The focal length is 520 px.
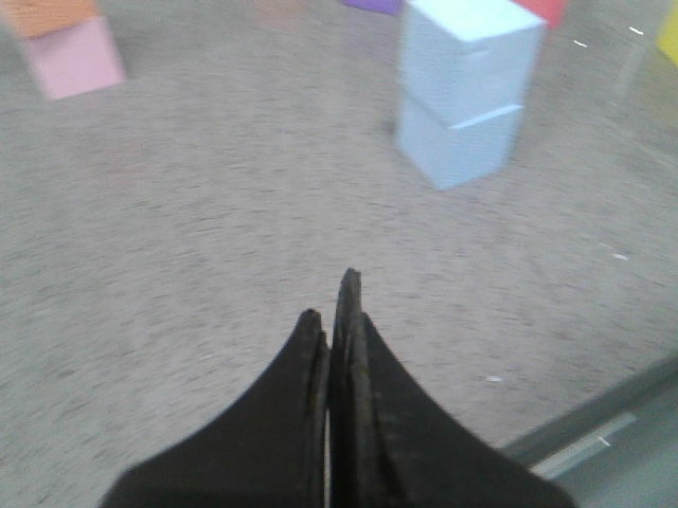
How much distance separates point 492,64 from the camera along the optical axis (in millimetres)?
323

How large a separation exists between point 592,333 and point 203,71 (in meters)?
0.386

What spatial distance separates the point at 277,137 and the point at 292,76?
9.0 cm

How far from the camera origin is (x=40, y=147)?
0.403 metres

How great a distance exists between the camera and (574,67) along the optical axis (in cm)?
51.3

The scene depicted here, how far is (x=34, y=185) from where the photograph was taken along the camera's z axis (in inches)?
14.77

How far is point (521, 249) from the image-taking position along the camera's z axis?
35.2cm

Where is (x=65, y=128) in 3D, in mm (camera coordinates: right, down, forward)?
(-220, -82, 419)

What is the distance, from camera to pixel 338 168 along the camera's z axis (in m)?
0.400

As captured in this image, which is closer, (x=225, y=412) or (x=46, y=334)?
(x=225, y=412)

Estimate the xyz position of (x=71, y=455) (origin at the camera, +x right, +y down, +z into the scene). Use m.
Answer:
(-0.129, 0.109, 0.252)

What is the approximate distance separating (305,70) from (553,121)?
0.748 feet

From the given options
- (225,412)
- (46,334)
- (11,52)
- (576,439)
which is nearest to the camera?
(225,412)

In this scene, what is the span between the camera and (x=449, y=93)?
1.084 ft

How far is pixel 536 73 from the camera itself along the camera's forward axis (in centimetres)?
50.3

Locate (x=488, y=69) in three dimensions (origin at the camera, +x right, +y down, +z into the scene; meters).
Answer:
(0.093, -0.100, 0.324)

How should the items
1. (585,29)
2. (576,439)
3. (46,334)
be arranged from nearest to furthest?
(576,439), (46,334), (585,29)

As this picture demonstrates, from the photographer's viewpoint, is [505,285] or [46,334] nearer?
[46,334]

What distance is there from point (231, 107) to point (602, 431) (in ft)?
1.173

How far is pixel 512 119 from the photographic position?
368 millimetres

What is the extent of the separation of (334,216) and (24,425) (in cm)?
21.4

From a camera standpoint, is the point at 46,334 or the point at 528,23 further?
the point at 528,23

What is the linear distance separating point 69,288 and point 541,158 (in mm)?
352
